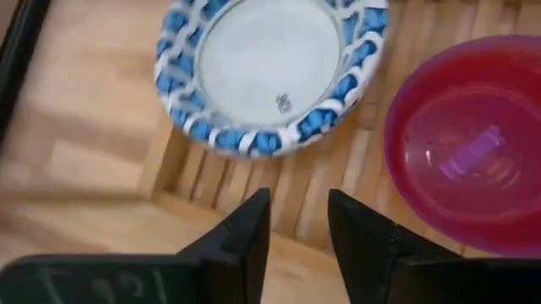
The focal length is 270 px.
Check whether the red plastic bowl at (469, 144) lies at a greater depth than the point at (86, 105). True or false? false
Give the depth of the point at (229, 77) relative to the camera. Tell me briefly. 246 millimeters from the camera.
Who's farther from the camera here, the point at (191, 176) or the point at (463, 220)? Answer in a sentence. The point at (191, 176) is more distant.
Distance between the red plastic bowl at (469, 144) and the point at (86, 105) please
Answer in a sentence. My estimate is 414 millimeters.
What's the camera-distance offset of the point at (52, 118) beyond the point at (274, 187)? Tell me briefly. Close to 121 millimeters.
